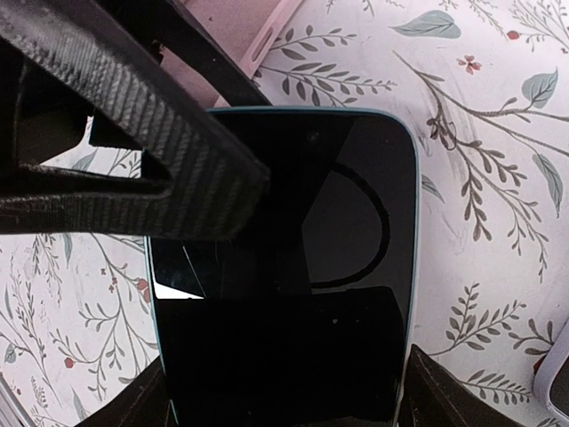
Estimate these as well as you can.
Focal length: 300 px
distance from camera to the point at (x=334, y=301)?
That's 7.4 cm.
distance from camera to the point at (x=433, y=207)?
That's 10.5 cm.
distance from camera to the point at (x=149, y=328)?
That's 12.6 cm.
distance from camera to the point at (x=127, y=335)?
That's 12.9 cm.
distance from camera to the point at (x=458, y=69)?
That's 10.9 cm.
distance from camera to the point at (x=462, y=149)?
That's 10.5 cm.
